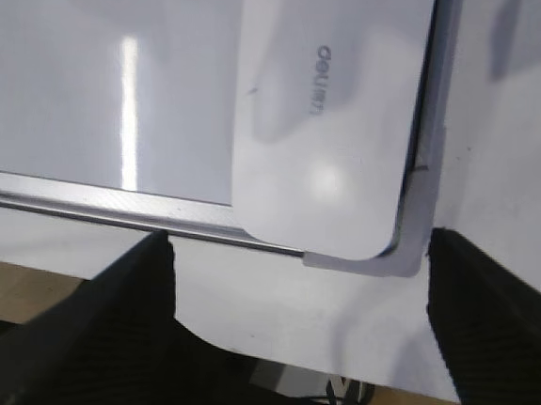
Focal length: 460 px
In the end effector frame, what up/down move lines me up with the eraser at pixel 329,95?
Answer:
1.1 in up.
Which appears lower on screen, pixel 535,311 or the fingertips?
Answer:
Pixel 535,311.
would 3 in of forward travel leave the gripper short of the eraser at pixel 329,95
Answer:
No.
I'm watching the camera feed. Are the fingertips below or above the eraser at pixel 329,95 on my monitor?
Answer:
Below.
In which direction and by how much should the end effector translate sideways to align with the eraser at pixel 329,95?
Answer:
0.5 in right.
